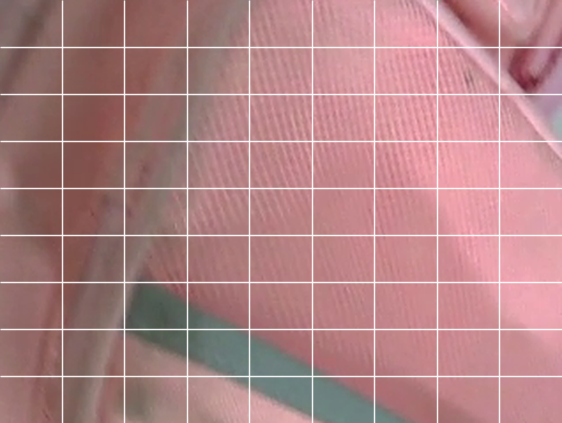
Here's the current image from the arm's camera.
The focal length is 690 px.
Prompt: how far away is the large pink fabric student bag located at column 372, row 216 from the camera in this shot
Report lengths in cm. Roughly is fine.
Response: The camera is 16 centimeters from the large pink fabric student bag located at column 372, row 216.

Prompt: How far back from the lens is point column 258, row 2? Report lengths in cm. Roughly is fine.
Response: About 13 centimeters.

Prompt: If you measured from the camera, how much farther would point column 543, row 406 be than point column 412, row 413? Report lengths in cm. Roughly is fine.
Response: Point column 543, row 406 is farther by 5 centimeters.

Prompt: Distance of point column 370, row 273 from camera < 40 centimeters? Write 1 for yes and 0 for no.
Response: 1

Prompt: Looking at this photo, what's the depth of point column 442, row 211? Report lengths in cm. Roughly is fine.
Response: Depth: 18 centimeters.

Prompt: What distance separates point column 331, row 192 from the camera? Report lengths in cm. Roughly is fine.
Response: 15 centimeters from the camera.

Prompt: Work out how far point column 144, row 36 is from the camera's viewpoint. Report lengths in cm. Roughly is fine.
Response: Point column 144, row 36 sits about 14 centimeters away.

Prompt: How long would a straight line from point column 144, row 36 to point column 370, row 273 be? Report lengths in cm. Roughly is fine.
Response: It comes to 7 centimeters.

